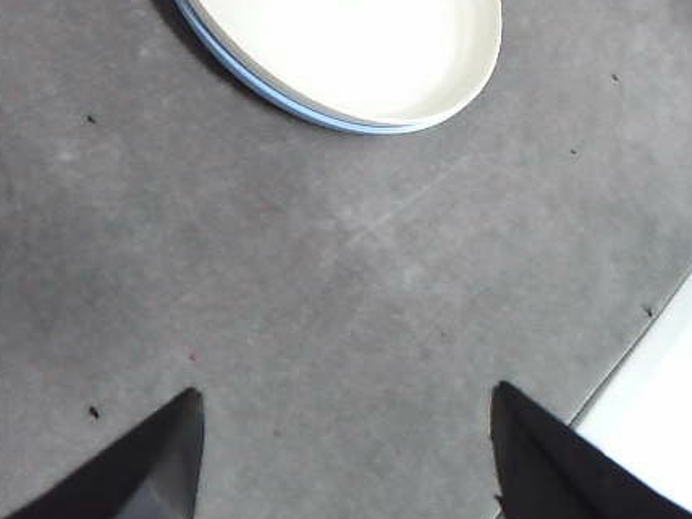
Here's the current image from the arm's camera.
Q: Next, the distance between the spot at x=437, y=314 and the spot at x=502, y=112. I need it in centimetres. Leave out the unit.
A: 14.1
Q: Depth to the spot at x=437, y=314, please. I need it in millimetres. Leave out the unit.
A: 373
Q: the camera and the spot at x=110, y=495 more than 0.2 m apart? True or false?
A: false
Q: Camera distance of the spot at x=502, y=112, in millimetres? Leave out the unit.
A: 437
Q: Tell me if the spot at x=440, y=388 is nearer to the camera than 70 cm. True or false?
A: true
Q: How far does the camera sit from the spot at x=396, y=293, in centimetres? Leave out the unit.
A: 36.4
